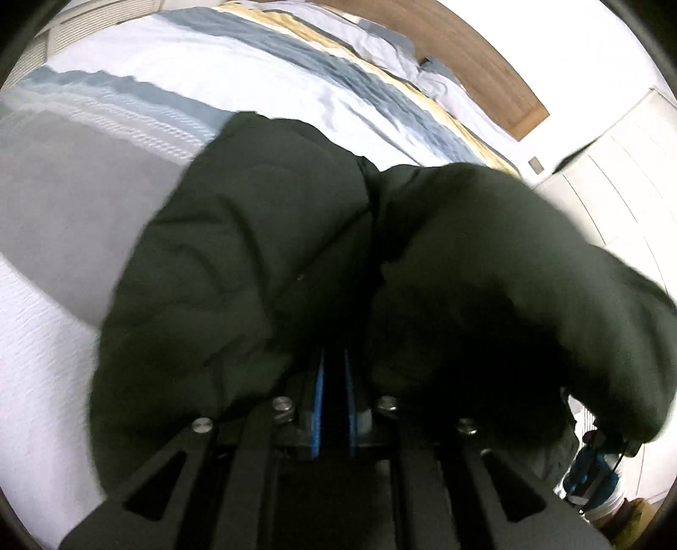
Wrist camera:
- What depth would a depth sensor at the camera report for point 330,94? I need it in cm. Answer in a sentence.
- I'd estimate 37.1 cm.
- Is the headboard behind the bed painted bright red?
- No, it's brown wood.
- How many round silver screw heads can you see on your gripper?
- There are four silver screw heads.
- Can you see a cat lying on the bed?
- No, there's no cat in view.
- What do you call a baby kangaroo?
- A joey.
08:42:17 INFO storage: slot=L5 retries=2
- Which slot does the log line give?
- Slot L5.
